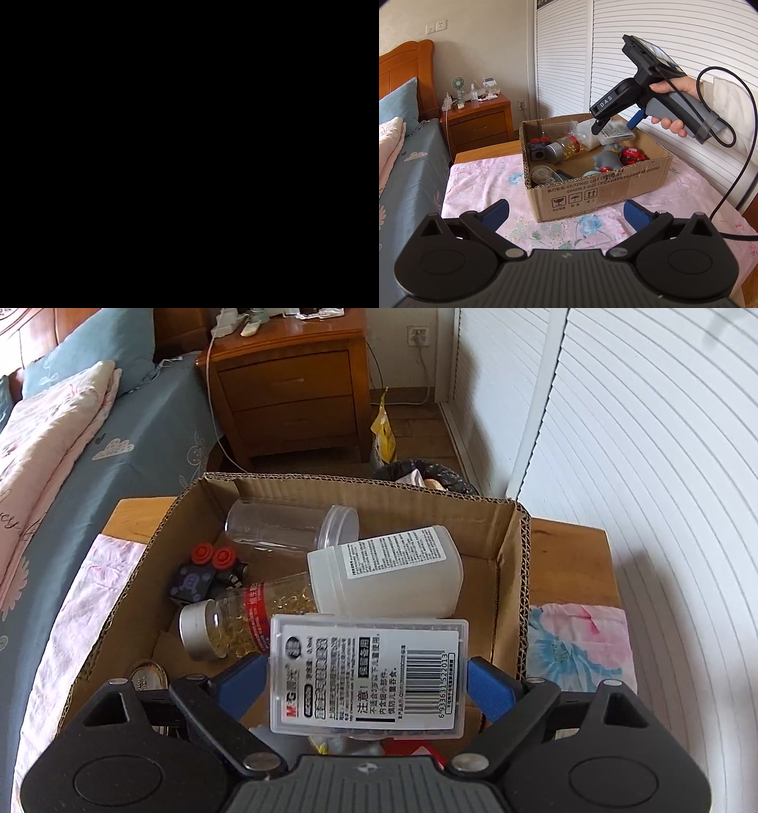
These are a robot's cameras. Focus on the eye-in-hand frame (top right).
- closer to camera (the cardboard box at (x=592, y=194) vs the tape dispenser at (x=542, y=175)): the cardboard box
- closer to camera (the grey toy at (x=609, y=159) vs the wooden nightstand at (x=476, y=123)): the grey toy
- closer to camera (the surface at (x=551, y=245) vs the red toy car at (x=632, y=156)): the surface at (x=551, y=245)
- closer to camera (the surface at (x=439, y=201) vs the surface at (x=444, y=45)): the surface at (x=439, y=201)
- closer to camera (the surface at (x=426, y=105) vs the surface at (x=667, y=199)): the surface at (x=667, y=199)
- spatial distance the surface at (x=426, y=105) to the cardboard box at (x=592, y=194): 124.4 centimeters
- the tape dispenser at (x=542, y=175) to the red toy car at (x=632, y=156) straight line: 17.9 centimeters
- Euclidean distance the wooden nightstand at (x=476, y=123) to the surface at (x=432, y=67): 55.8 centimeters
